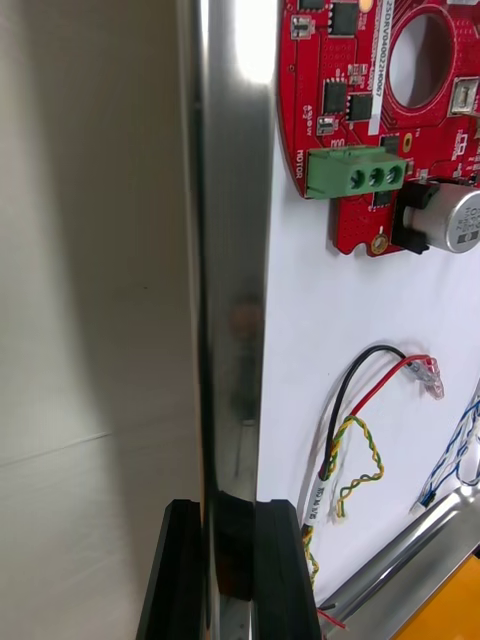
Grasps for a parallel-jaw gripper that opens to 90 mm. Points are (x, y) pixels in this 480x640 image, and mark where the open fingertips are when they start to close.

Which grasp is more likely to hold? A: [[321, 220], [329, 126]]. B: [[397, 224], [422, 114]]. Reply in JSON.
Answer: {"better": "A", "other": "misses"}

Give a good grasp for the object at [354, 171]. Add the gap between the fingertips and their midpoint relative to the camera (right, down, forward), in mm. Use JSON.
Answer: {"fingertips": [[352, 231], [371, 111]], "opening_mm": 37, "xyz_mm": [42, -46, 126]}

